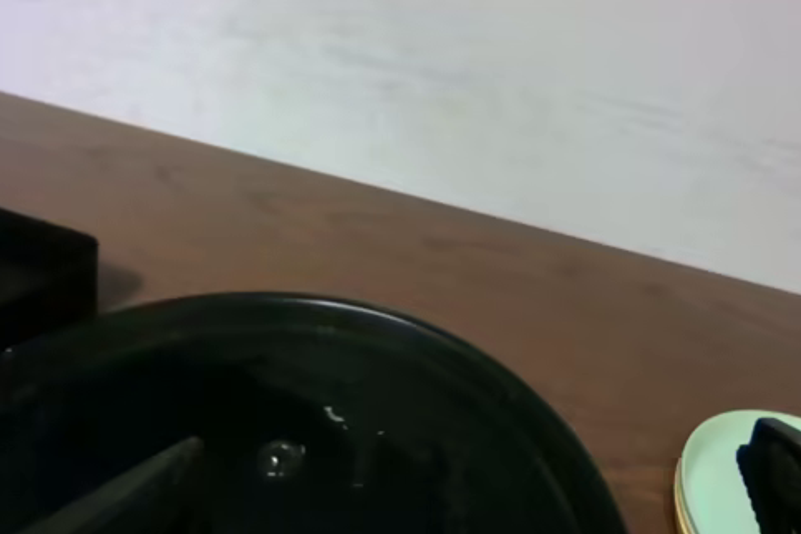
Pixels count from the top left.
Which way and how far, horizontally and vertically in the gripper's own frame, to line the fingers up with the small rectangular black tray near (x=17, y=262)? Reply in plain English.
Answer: You'd move 32.1cm to the left and 7.8cm down.
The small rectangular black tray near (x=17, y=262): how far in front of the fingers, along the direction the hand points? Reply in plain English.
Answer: Something like 27.6cm.
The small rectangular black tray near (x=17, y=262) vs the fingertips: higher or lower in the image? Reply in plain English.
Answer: In the image, the small rectangular black tray near (x=17, y=262) appears higher than the fingertips.
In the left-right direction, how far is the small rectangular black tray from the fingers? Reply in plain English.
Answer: Close to 32.1cm to the left.
